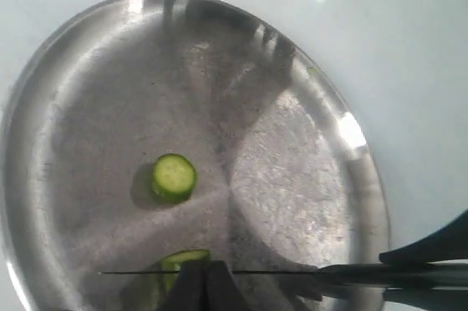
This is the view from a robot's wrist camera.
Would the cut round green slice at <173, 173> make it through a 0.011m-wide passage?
No
